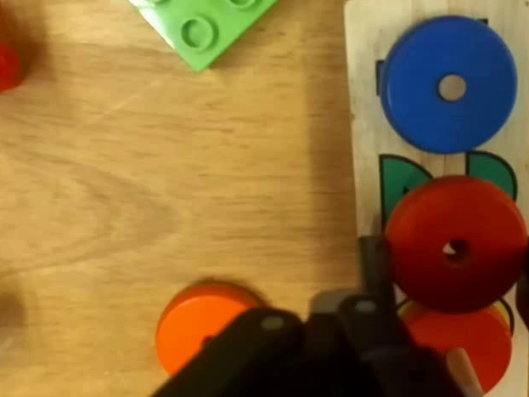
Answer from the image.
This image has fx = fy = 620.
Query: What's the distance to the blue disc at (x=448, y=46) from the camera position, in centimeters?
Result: 17.1 cm.
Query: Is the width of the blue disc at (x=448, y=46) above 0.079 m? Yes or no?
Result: no
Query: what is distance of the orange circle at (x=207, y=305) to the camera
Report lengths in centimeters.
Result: Roughly 20.0 cm from the viewpoint.
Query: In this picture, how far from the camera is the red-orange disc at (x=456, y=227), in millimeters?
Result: Its depth is about 160 mm.
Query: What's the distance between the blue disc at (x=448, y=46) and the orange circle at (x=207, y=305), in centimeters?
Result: ~10.9 cm
